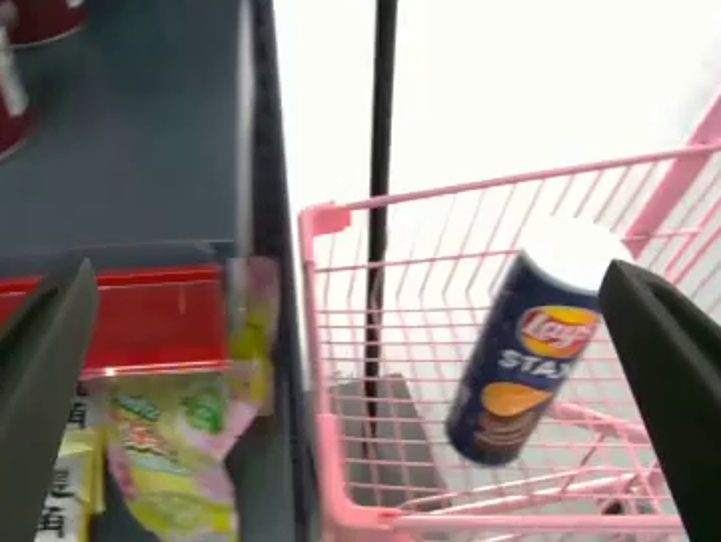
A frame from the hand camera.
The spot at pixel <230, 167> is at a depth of 24.7cm.
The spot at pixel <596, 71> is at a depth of 219.3cm.
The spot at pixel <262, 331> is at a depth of 53.5cm.
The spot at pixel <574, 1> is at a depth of 253.1cm.
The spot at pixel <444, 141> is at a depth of 192.1cm.
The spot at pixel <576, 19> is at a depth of 243.5cm.
